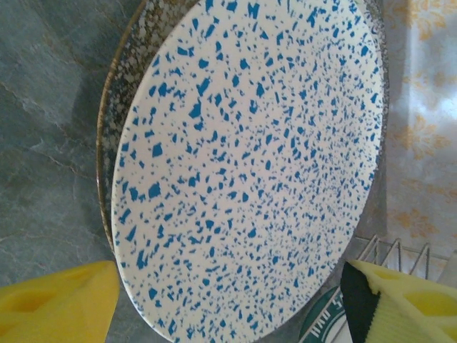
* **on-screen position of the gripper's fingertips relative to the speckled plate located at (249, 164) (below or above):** Below
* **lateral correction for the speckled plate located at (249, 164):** Right
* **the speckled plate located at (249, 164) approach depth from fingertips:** 8.7cm
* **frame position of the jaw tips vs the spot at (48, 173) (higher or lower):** Lower
